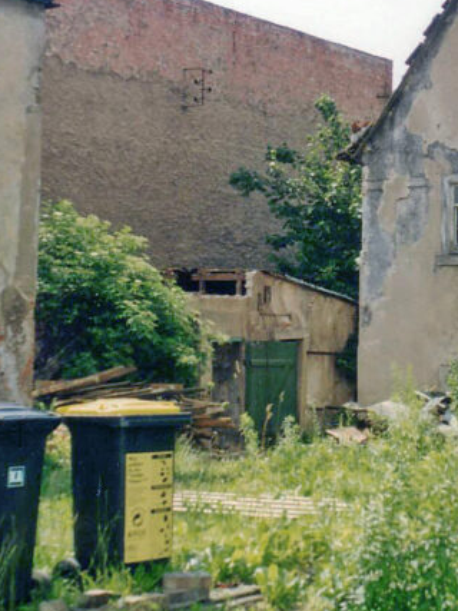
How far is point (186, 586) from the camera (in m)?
6.50
